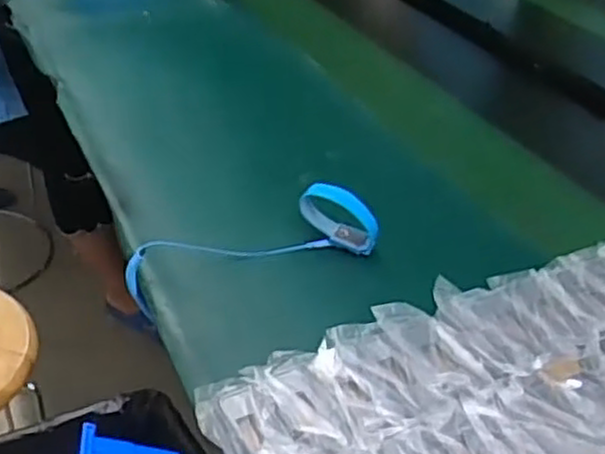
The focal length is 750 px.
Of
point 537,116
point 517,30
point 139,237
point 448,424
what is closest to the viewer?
point 448,424

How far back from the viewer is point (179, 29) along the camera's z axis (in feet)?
3.73

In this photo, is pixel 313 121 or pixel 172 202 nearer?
pixel 172 202

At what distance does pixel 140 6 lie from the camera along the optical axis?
1190 mm

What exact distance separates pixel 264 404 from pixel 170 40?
28.46 inches

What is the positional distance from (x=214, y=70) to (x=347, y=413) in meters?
0.63

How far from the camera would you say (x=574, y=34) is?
151.4 centimetres

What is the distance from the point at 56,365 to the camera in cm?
168.1

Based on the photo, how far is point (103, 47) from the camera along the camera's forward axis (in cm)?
104.9

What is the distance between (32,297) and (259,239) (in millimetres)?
1283

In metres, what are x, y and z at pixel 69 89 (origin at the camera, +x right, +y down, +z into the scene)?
(-0.294, -0.172, 0.922)

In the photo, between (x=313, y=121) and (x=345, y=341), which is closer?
(x=345, y=341)

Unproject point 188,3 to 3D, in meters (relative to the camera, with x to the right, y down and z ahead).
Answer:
(-0.187, -0.360, 1.204)

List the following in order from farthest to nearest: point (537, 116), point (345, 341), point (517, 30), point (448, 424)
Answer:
point (517, 30) → point (537, 116) → point (345, 341) → point (448, 424)

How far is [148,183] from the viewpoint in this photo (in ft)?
2.52

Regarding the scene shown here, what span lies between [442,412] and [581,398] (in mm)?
100

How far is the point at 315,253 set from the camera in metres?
0.71

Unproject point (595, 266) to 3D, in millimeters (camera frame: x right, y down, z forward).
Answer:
(255, 35, 676)

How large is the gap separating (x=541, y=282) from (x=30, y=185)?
1.54 m

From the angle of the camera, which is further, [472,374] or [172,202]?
[172,202]

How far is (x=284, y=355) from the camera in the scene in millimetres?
553

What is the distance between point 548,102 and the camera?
4.371ft

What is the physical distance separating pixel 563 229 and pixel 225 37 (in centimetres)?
61.0
